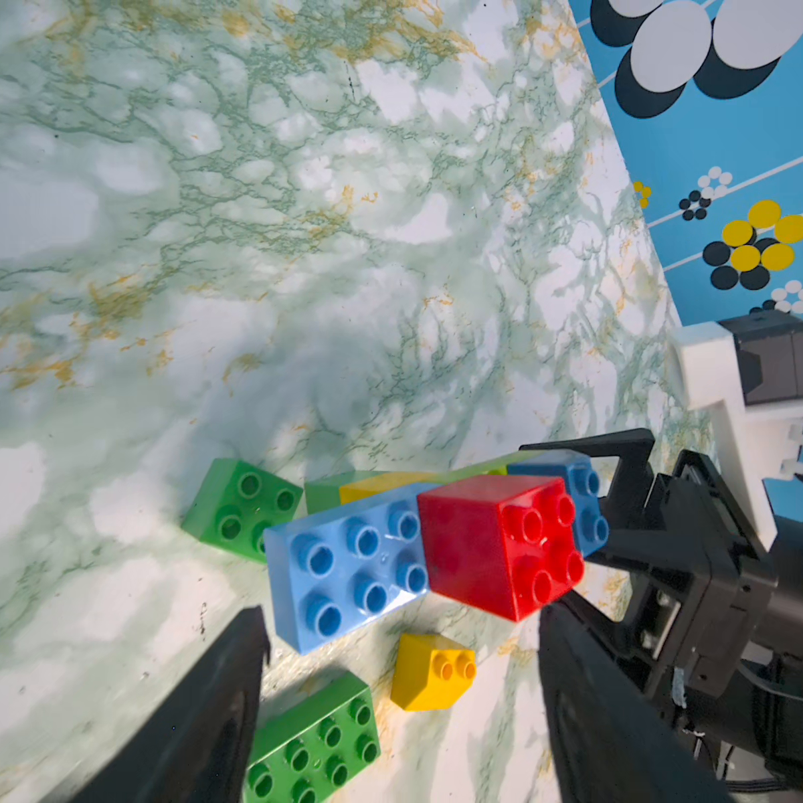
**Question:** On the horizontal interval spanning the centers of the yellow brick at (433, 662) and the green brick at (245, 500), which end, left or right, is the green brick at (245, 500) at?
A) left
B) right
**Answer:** A

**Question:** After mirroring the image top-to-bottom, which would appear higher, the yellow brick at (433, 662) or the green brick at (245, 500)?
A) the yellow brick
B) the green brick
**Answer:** A

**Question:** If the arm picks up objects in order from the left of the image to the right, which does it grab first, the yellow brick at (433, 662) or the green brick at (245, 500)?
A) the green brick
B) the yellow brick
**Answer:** A

